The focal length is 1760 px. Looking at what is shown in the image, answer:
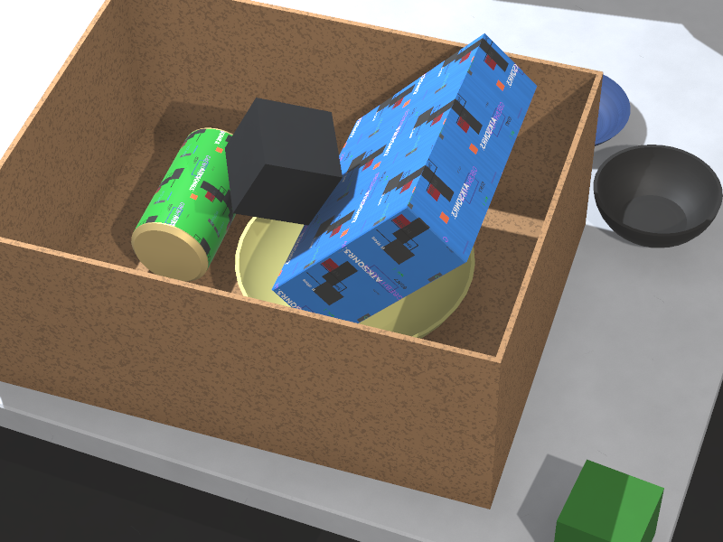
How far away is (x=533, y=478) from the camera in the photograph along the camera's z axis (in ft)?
4.283

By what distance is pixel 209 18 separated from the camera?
143.6 cm

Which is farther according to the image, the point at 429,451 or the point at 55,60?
the point at 55,60

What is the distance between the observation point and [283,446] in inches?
51.73

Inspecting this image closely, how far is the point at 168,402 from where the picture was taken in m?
1.320

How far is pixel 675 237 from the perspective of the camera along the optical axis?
1.414 meters

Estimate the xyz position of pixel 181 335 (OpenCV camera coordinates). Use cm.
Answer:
(-12.8, 4.6, 125.3)

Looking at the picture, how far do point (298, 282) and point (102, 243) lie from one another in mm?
255

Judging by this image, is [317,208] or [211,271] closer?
[317,208]

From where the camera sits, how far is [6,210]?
131.5cm

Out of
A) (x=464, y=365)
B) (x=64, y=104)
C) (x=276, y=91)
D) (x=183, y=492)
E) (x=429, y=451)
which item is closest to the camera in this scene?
(x=464, y=365)

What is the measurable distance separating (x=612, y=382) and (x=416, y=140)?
25.3 centimetres

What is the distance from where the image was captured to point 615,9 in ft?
5.450

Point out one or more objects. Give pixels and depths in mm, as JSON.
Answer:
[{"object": "box", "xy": [410, 187], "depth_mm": 1215}, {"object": "cube", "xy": [283, 162], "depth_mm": 1273}]

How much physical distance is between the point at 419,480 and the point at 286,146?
0.860ft

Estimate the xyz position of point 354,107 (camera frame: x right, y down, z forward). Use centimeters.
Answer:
(-0.6, -13.5, 145.7)

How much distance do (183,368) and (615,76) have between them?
540 mm

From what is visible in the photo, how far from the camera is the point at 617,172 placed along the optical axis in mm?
1483
